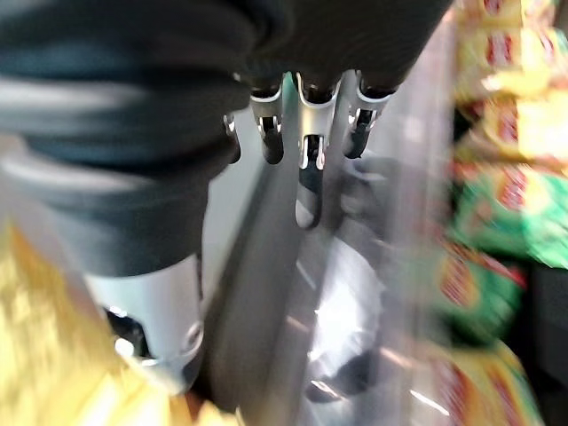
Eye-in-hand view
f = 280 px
Query: Can you tell how far the point at (420, 50) is from the camera?
Result: ~7.5 cm.
Query: Checking: how far is the point at (274, 67) from my camera right now?
Result: ~6.9 cm.
Query: Give me the range from the camera to the point at (157, 346).
Result: ~7.5 cm.
Query: Compare the depth of the point at (139, 300) and the point at (249, 375). Which is farther?
Result: The point at (249, 375).
Query: Which sits further from the lens, the point at (94, 98) or the point at (245, 104)?
Result: The point at (245, 104).
Query: How long would a straight line from the point at (249, 375) to the point at (274, 67) be?
Result: ~14.0 cm.
